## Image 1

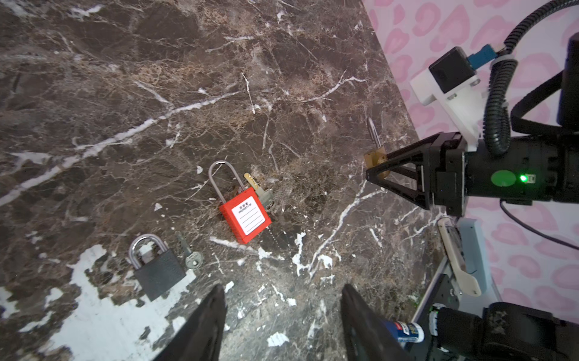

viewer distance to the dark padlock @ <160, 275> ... 176 mm.
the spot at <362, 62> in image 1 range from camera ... 439 mm.
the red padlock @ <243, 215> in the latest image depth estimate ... 216 mm.
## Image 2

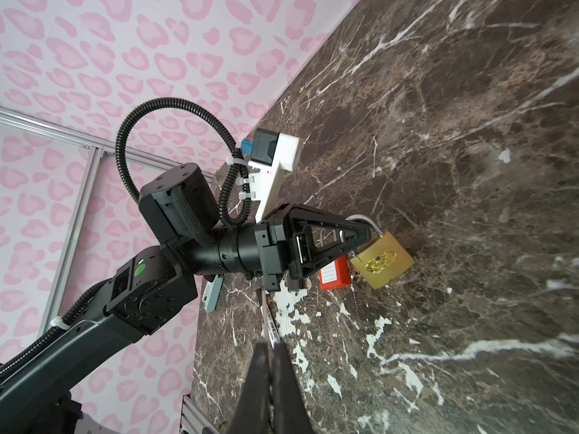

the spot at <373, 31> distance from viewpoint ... 382 mm.
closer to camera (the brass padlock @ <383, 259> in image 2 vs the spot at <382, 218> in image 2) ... The brass padlock @ <383, 259> in image 2.
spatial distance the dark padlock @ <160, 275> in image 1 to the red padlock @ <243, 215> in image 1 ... 87 mm.
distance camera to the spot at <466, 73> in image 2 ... 265 mm.
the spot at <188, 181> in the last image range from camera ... 224 mm.
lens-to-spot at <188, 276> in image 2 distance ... 259 mm.
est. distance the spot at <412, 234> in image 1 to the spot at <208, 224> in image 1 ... 396 mm.
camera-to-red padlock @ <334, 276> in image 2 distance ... 326 mm.
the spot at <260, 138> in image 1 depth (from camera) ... 269 mm.
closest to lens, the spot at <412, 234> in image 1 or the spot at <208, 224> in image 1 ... The spot at <208, 224> in image 1.
